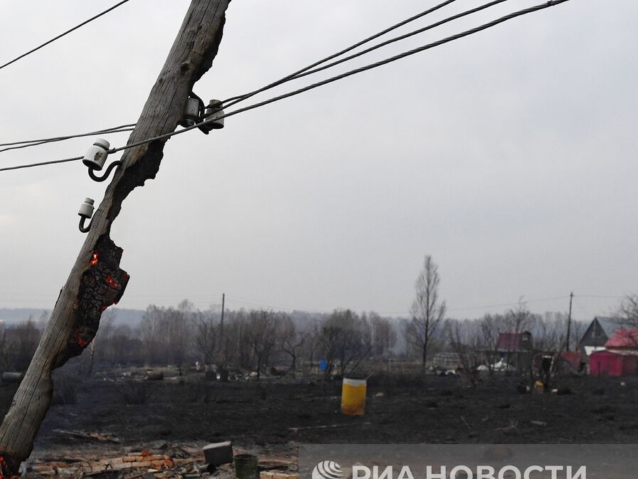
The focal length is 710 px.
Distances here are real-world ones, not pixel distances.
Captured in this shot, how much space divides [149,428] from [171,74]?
14.7 meters

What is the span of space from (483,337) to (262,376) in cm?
1610

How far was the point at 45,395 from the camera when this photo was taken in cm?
394

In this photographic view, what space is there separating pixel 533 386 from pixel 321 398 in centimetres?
788

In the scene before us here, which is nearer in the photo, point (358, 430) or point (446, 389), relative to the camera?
point (358, 430)

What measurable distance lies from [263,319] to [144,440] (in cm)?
2590

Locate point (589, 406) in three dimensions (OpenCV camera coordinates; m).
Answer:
(8.01, 4.94, 21.09)

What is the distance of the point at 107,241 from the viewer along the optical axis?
4116 millimetres

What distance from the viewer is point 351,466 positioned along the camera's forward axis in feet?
39.1

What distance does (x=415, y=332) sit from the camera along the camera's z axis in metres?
43.2

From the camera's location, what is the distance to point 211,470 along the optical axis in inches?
473

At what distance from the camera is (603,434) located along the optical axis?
638 inches

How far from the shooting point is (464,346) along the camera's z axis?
112 feet

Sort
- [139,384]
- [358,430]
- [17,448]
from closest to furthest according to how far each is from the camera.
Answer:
1. [17,448]
2. [358,430]
3. [139,384]

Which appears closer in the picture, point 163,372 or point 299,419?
point 299,419

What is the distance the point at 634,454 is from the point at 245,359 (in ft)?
90.7

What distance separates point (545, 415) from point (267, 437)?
7.73 metres

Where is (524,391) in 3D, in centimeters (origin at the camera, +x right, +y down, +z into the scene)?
(733, 542, 2536)

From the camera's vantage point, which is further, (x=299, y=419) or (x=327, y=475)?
(x=299, y=419)

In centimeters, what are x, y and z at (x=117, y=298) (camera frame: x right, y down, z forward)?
(-119, 35, 412)

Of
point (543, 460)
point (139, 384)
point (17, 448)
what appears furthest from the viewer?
point (139, 384)

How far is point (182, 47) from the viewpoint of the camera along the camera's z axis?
426 centimetres

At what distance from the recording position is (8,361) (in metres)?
30.5
